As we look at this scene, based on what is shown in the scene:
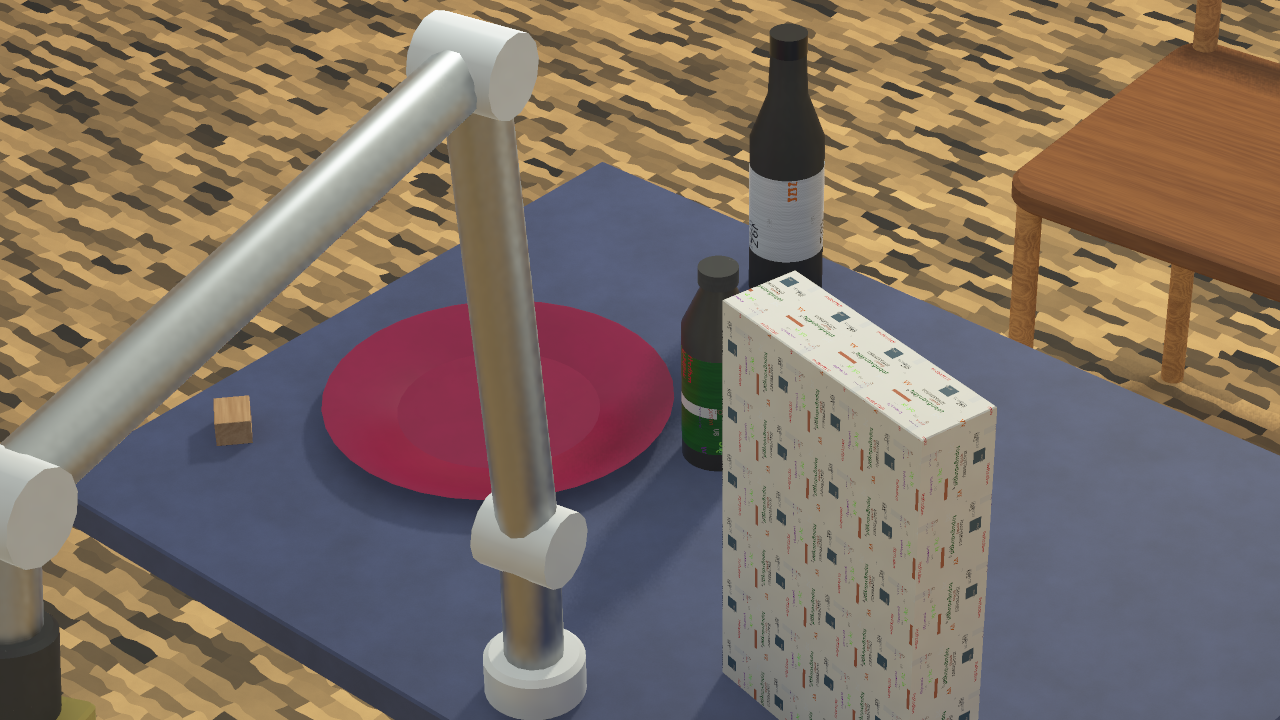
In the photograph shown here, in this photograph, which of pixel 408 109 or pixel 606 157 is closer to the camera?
pixel 408 109

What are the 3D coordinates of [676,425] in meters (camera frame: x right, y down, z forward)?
(0.028, 0.050, 2.320)

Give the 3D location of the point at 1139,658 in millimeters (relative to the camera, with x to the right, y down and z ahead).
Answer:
(342, 204, 2081)

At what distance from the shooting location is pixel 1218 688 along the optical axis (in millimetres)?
2053

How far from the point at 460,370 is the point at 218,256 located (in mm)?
783

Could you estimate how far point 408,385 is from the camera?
2363 millimetres

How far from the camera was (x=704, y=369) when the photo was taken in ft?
7.286

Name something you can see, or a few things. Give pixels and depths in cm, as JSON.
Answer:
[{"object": "block", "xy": [232, 420], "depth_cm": 229.8}, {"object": "plate", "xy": [433, 405], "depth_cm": 234.0}]

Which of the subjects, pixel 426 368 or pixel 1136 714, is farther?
pixel 426 368

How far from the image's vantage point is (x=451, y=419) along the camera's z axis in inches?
91.50

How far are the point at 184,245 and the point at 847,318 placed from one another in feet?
7.536

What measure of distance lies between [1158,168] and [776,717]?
1403mm

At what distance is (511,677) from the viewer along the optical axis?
6.625 feet

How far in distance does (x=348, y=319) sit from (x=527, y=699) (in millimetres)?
527

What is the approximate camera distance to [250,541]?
2.206 m

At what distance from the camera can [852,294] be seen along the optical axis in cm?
247.0

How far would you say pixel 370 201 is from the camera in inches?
65.82

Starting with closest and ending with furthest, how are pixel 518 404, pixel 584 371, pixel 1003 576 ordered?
pixel 518 404 → pixel 1003 576 → pixel 584 371
